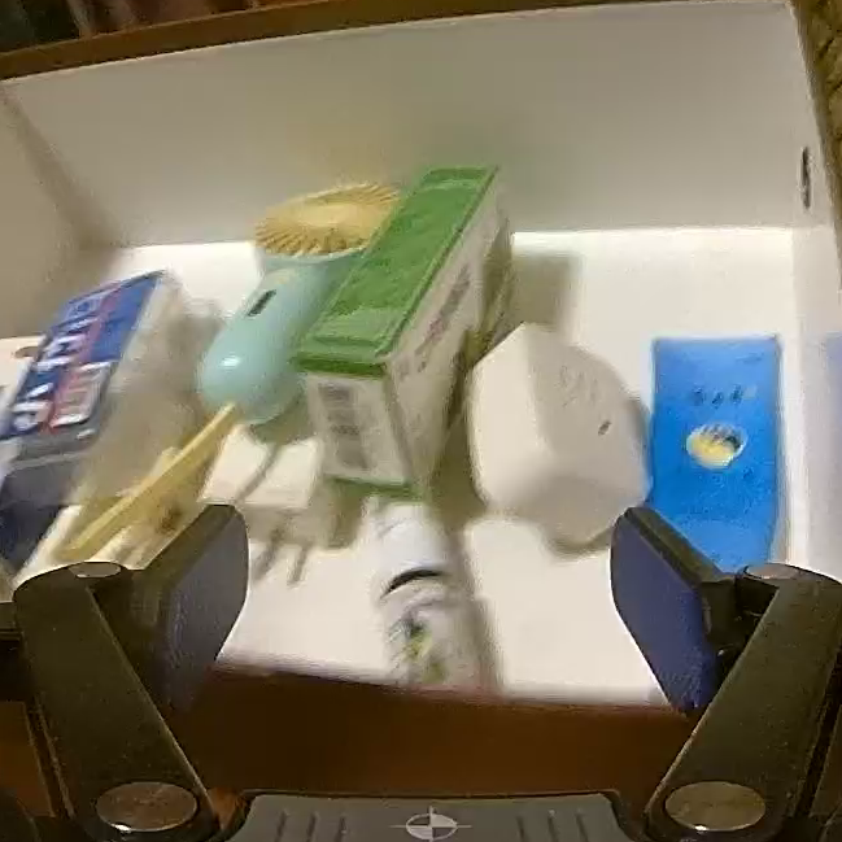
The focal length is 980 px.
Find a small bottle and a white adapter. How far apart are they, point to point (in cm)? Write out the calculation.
Small bottle: pixel (421, 588), depth ~ 27.4 cm
White adapter: pixel (558, 459), depth ~ 27.0 cm
Gap across the image ~ 5.5 cm
Depth gap = 27.4 - 27.0 = 0.4 cm
Distance = sqrt(gap across the image**2 + depth gap**2) = sqrt(5.5**2 + 0.4**2) = 5.5 cm
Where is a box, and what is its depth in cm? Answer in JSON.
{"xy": [414, 313], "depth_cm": 28.1}
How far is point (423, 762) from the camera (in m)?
0.17
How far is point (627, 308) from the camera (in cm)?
36.3
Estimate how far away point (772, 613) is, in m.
0.09
